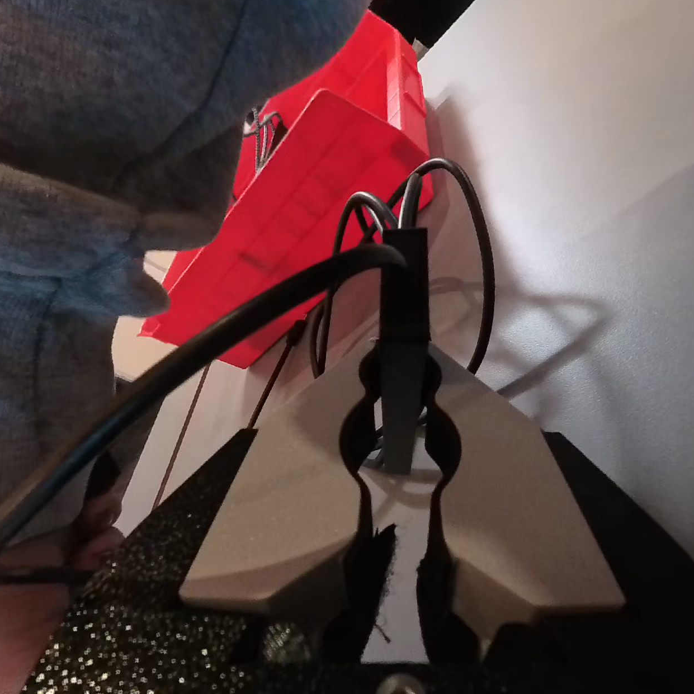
How far back from the lens is point (x=458, y=136) in inches? Tell me briefly.

Roughly 13.8 in from the viewpoint.

Work out whether point (x=16, y=556) or point (x=14, y=527) is the more distant one. Tell me briefly.

Point (x=16, y=556) is further.

I need to know which is nearer the camera, point (x=671, y=421) or point (x=478, y=568). Tell me briefly.

Point (x=478, y=568) is closer.

